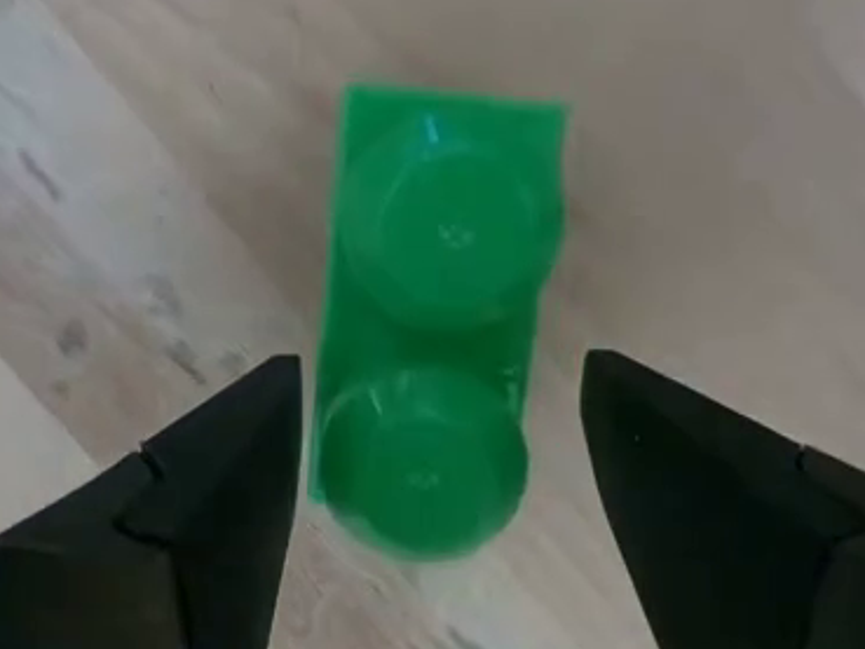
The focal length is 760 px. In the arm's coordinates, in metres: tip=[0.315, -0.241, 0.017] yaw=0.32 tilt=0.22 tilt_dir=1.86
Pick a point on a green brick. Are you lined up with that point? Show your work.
Green brick: pixel (430, 312)
Going straight down, the gripper lands at: (439, 376)
Offset right in the picture ≈ -0.002 m
Offset up in the picture ≈ 0.012 m
Picture right, in the arm's axes = (cos(yaw), sin(yaw)) = (cos(0.32), sin(0.32)) = (0.949, 0.315)
Picture up, in the arm's axes = (-sin(yaw), cos(yaw)) = (-0.315, 0.949)
Move = offset right × picture right + offset up × picture up = -0.002 × (0.949, 0.315) + 0.012 × (-0.315, 0.949) = (-0.006, 0.011) m
Target = tip + move = (0.315, -0.241) + (-0.006, 0.011) = (0.309, -0.230) m
Length of the move = √((-0.006)² + 0.011²) = 0.013 m
Lined up (within 0.02 m)? 0.013 < 0.02, so yes
